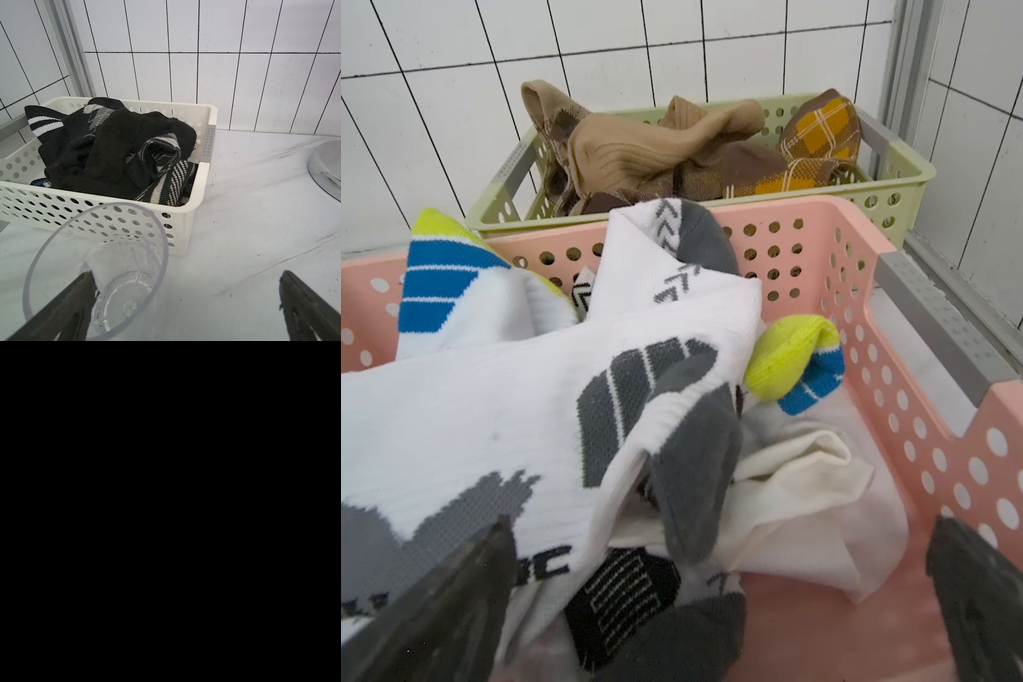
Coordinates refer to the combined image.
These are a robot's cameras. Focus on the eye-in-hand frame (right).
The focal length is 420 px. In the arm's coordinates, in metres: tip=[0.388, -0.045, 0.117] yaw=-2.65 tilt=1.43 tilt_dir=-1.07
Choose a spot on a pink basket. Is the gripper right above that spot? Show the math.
Pink basket: pixel (1013, 451)
Spot straight below the gripper: (728, 654)
Gap right in the picture: about 0.094 m
Gap up in the picture: about 0.038 m
Picture right, in the arm's axes = (cos(yaw), sin(yaw)) = (cos(-2.65), sin(-2.65)) = (-0.882, -0.472)
Picture up, in the arm's axes = (-sin(yaw), cos(yaw)) = (0.472, -0.882)
Move = gap right * picture right + gap up * picture up = 0.094 * (-0.882, -0.472) + 0.038 * (0.472, -0.882) = (-0.065, -0.078) m
Goal = tip + move = (0.388, -0.045) + (-0.065, -0.078) = (0.323, -0.123) m
Length of the move = sqrt((-0.065)^2 + (-0.078)^2) = 0.102 m
Lined up (within 0.02 m)? 0.102 >= 0.02, so no
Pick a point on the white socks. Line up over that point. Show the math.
White socks: pixel (457, 424)
Spot straight below the gripper: (728, 654)
Gap right in the picture: about -0.092 m
Gap up in the picture: about 0.047 m
Picture right, in the arm's axes = (cos(yaw), sin(yaw)) = (cos(-2.65), sin(-2.65)) = (-0.882, -0.472)
Picture up, in the arm's axes = (-sin(yaw), cos(yaw)) = (0.472, -0.882)
Move = gap right * picture right + gap up * picture up = -0.092 * (-0.882, -0.472) + 0.047 * (0.472, -0.882) = (0.103, 0.002) m
Goal = tip + move = (0.388, -0.045) + (0.103, 0.002) = (0.491, -0.043) m
Length of the move = sqrt(0.103^2 + 0.002^2) = 0.103 m
Lined up already (within 0.02 m)? 0.103 >= 0.02, so no
